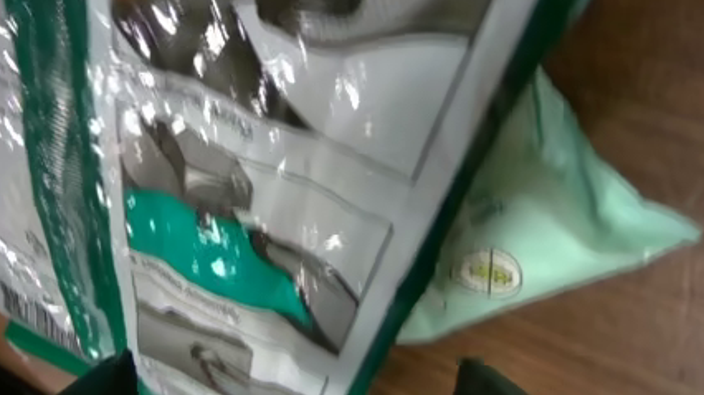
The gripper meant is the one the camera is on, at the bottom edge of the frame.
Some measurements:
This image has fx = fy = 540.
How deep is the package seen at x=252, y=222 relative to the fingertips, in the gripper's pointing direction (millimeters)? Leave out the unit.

11

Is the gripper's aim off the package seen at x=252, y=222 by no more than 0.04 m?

yes

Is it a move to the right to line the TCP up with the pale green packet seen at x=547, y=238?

yes

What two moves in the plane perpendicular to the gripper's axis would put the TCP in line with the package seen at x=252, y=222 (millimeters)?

7 left, 26 up

